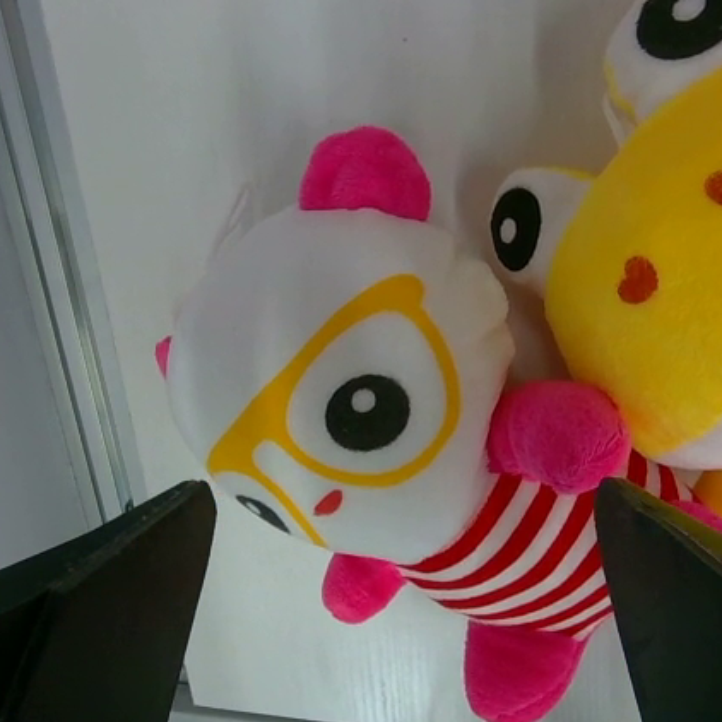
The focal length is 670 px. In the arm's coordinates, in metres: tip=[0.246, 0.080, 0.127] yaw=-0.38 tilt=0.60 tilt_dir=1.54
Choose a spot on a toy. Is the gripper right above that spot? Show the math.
Toy: pixel (332, 360)
Going straight down, the gripper lands at: (426, 452)
Gap right in the picture ≈ -0.024 m
Gap up in the picture ≈ 0.024 m
Picture right, in the arm's axes = (cos(yaw), sin(yaw)) = (cos(-0.38), sin(-0.38)) = (0.929, -0.371)
Picture up, in the arm's axes = (-sin(yaw), cos(yaw)) = (0.371, 0.929)
Move = gap right · picture right + gap up · picture up = -0.024 · (0.929, -0.371) + 0.024 · (0.371, 0.929) = (-0.013, 0.031) m
New position = tip + move = (0.246, 0.080) + (-0.013, 0.031) = (0.233, 0.111) m
Distance to move = √((-0.013)² + 0.031²) = 0.034 m
Lined up (within 0.02 m)? 0.034 ≥ 0.02, so no
